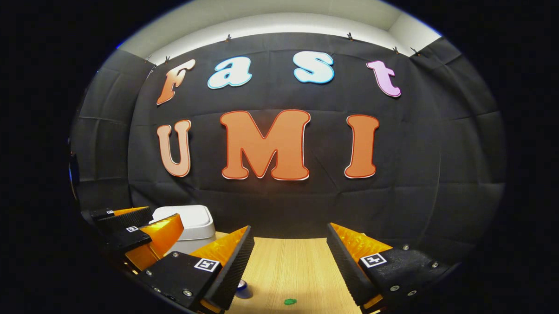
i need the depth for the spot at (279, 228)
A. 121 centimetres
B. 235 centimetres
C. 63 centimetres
C
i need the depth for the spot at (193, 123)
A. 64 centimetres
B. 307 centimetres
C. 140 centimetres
A
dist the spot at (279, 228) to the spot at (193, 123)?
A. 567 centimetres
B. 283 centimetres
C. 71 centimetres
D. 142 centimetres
C
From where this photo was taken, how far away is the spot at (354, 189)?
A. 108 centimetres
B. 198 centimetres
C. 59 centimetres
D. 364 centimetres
C
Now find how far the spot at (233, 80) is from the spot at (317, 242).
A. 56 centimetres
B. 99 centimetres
B
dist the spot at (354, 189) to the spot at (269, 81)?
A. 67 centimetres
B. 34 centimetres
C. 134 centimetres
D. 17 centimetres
A
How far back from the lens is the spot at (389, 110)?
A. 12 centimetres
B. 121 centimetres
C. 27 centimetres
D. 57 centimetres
D
